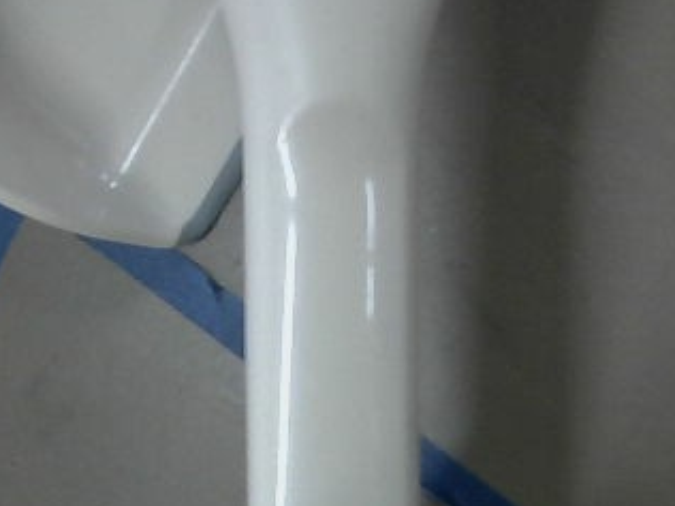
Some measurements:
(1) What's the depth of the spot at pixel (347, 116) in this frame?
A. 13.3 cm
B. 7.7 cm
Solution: A. 13.3 cm
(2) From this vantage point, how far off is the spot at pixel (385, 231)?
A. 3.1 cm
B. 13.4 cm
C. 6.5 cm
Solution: B. 13.4 cm
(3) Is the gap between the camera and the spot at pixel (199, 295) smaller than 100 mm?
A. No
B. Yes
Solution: A. No
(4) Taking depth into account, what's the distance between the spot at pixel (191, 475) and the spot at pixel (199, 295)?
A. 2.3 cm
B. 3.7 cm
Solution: B. 3.7 cm
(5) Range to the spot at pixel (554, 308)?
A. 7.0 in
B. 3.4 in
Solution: A. 7.0 in
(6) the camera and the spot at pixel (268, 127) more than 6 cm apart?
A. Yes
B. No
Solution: A. Yes
